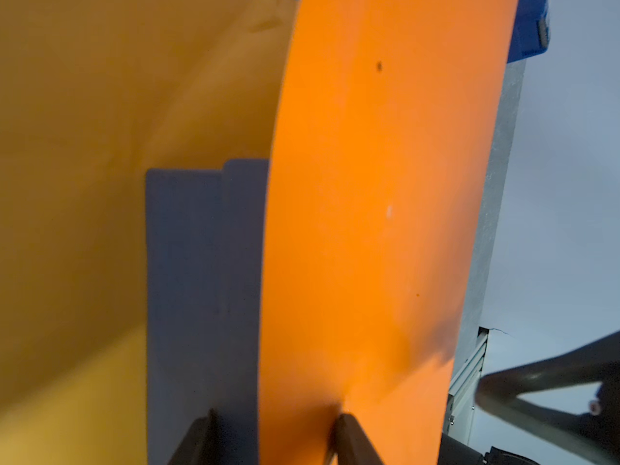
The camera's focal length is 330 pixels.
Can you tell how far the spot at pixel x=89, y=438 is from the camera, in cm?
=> About 11 cm
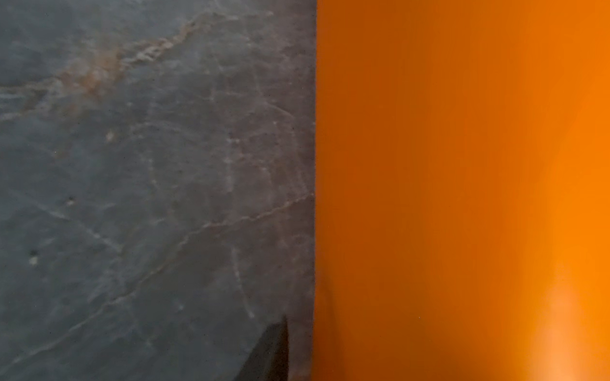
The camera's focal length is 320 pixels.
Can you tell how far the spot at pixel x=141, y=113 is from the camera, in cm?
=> About 10 cm
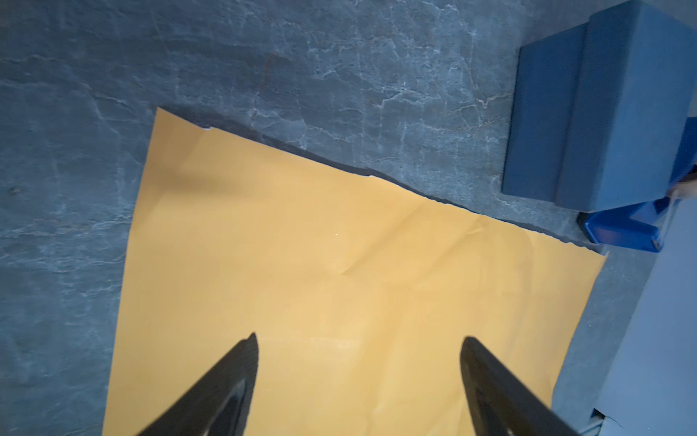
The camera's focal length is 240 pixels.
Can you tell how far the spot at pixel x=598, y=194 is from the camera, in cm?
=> About 18 cm
